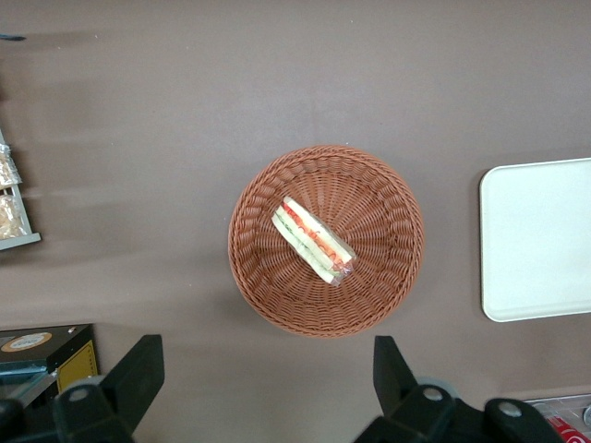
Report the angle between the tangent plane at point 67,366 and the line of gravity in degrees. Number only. 2
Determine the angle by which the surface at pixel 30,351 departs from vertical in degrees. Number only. 3
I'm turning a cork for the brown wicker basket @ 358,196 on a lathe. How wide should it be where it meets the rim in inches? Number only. 11
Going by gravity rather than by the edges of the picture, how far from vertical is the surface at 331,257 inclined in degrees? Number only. 51
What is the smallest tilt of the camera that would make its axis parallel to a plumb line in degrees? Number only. 7
